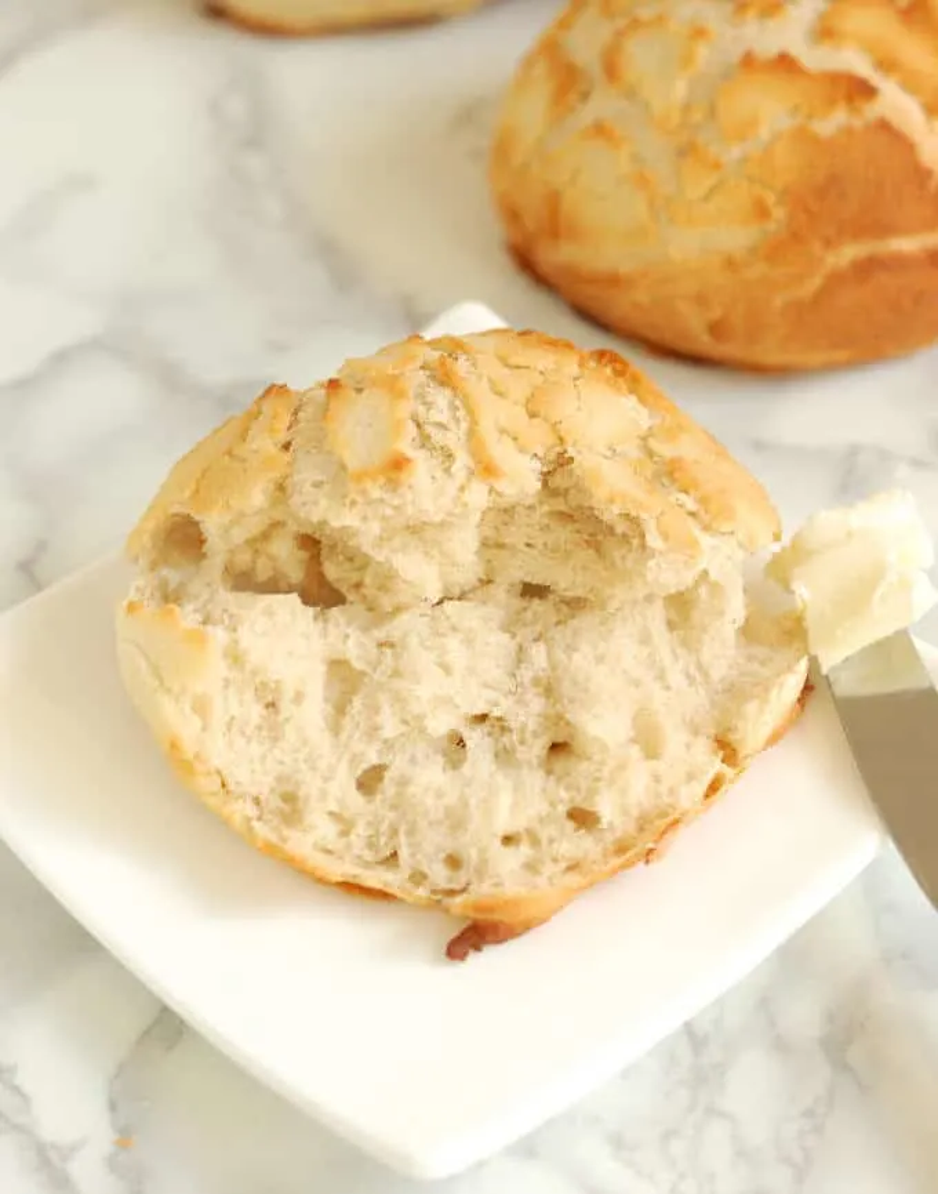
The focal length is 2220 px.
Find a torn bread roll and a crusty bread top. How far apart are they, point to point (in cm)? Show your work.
Torn bread roll: pixel (460, 623), depth ≈ 34.7 cm
Crusty bread top: pixel (455, 463), depth ≈ 34.2 cm
Offset across the image ≈ 2.5 cm
Depth offset = 34.7 - 34.2 = 0.5 cm
Total distance = sqrt(offset across the image^2 + depth offset^2) = sqrt(2.5^2 + 0.5^2) = 2.5 cm
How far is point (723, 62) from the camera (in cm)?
40.4
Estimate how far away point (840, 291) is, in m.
0.41
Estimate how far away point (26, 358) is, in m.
0.44
